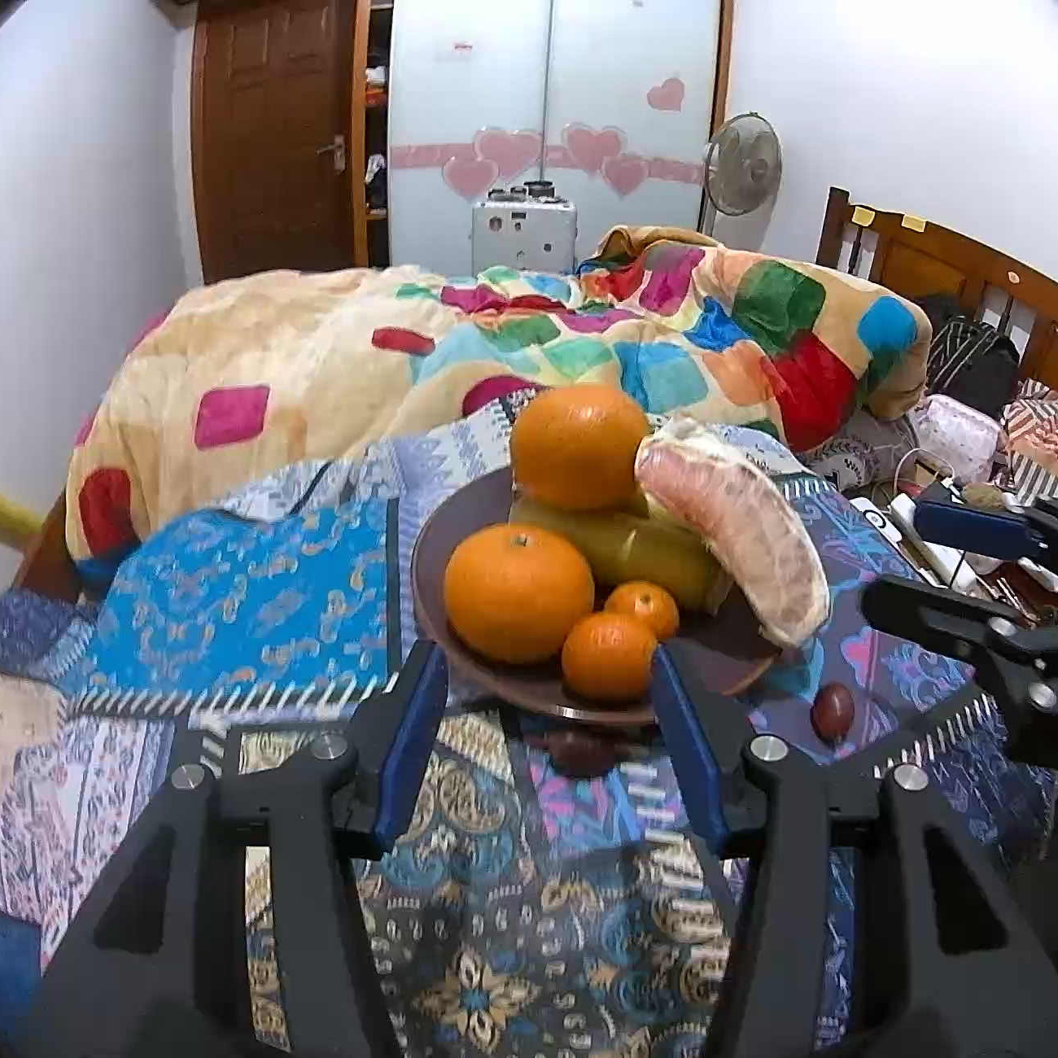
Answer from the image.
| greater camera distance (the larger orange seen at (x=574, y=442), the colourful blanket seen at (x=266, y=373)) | The colourful blanket |
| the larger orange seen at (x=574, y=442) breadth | 5.6 centimetres |
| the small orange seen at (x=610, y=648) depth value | 17.5 centimetres |
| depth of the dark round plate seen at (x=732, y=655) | 20.8 centimetres |
